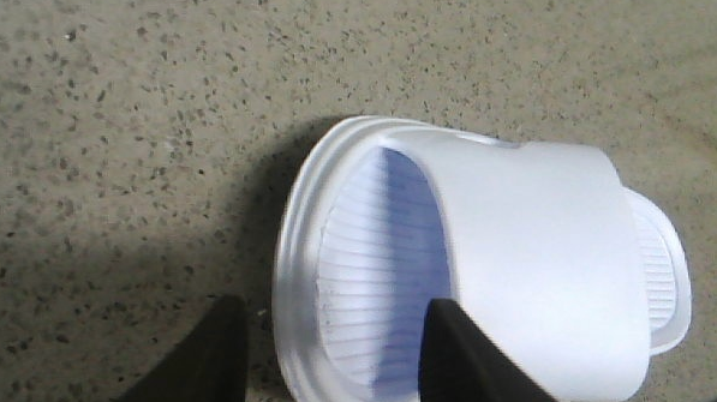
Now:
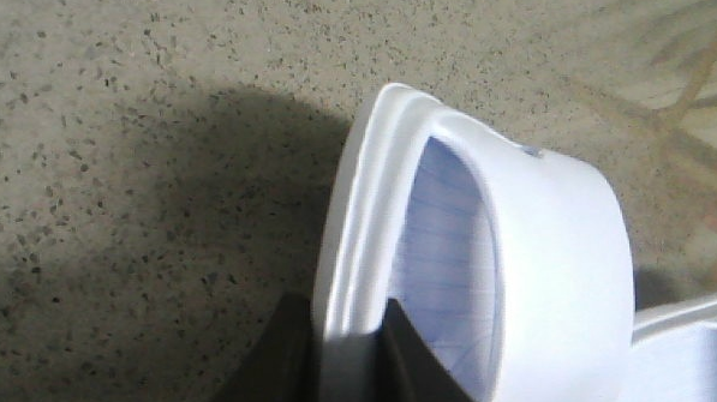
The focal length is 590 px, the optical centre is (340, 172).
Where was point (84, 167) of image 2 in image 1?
[237, 68]
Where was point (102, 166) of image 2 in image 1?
[250, 70]
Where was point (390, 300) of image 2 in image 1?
moved
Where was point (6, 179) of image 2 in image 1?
[177, 63]
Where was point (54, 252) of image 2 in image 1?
[207, 132]
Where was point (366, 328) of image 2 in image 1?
moved
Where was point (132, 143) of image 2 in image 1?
[276, 57]
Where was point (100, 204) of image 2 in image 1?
[245, 102]
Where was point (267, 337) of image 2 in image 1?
on the gripper
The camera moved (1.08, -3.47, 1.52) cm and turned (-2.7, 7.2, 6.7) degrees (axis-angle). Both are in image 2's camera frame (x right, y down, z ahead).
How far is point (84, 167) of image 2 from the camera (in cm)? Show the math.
Match in image 1: (237, 68)
Lens distortion: small
With the camera's turn undone = (237, 68) rotated by (2.7, -7.2, -6.7) degrees = (144, 53)
Parallax in y = 53 − 167 = -114 px
Pixels from centre = 53 − 172 = -119 px
Depth = (focal length × move down − pixels from centre × move ahead) / parallax = (590 × (-3.47) − (-119) × 1.52) / (-114) = (-2047.3 − (-180.88)) / (-114) = -1866.42 / (-114) = 16.4 cm
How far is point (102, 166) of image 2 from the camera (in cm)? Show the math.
Match in image 1: (250, 70)
Lens distortion: small
With the camera's turn undone = (250, 70) rotated by (2.7, -7.2, -6.7) degrees = (158, 54)
Parallax in y = 54 − 166 = -112 px
Pixels from centre = 54 − 172 = -118 px
Depth = (focal length × move down − pixels from centre × move ahead) / parallax = (590 × (-3.47) − (-118) × 1.52) / (-112) = (-2047.3 − (-179.36)) / (-112) = -1867.94 / (-112) = 16.7 cm
